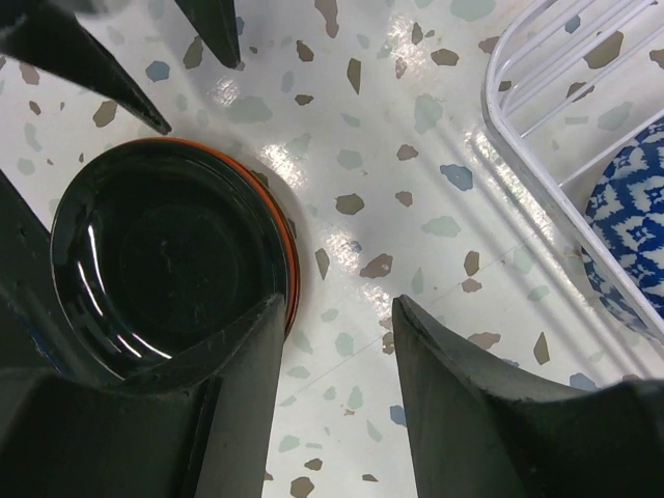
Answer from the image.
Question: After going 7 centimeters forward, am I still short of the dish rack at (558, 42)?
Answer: yes

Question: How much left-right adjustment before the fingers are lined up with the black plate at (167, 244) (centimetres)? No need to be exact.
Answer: left by 10 centimeters

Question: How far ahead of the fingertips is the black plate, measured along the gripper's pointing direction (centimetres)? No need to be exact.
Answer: about 8 centimeters

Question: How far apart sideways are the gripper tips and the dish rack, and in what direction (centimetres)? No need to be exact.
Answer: right by 11 centimeters

